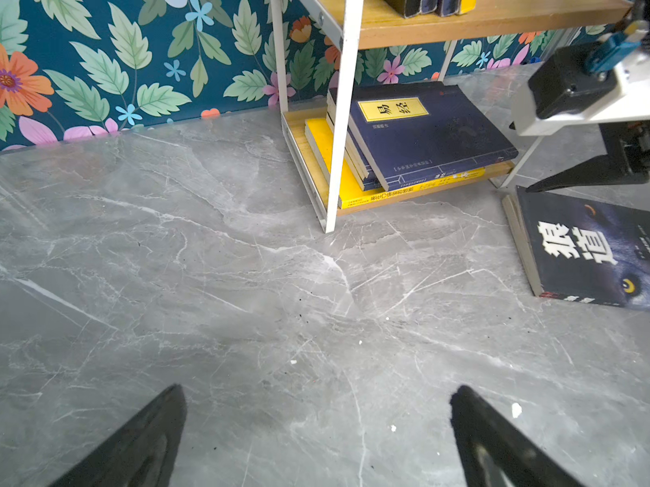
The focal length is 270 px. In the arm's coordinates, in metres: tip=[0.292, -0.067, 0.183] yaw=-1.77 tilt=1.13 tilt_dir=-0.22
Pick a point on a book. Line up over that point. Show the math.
Book: at (423, 136)
Where the gripper would land: (313, 440)
Error right in the image ≈ 0.124 m
Error up in the image ≈ 0.280 m
Image right, in the arm's axes = (cos(yaw), sin(yaw)) = (cos(-1.77), sin(-1.77)) = (-0.198, -0.980)
Image up, in the arm's axes = (-sin(yaw), cos(yaw)) = (0.980, -0.198)
Move = error right * image right + error up * image up = 0.124 * (-0.198, -0.980) + 0.280 * (0.980, -0.198) = (0.250, -0.177) m
Target = tip + move = (0.292, -0.067) + (0.250, -0.177) = (0.542, -0.244) m
Length of the move = sqrt(0.250^2 + (-0.177)^2) = 0.306 m
Lined up before moving (within 0.02 m)? 0.306 >= 0.02, so no
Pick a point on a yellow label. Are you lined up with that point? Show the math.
Yellow label: at (393, 108)
Where the gripper would land: (313, 440)
Error right in the image ≈ 0.092 m
Error up in the image ≈ 0.318 m
Image right, in the arm's axes = (cos(yaw), sin(yaw)) = (cos(-1.77), sin(-1.77)) = (-0.198, -0.980)
Image up, in the arm's axes = (-sin(yaw), cos(yaw)) = (0.980, -0.198)
Move = error right * image right + error up * image up = 0.092 * (-0.198, -0.980) + 0.318 * (0.980, -0.198) = (0.293, -0.153) m
Target = tip + move = (0.292, -0.067) + (0.293, -0.153) = (0.585, -0.220) m
Length of the move = sqrt(0.293^2 + (-0.153)^2) = 0.331 m
Lined up (within 0.02 m)? 0.331 >= 0.02, so no
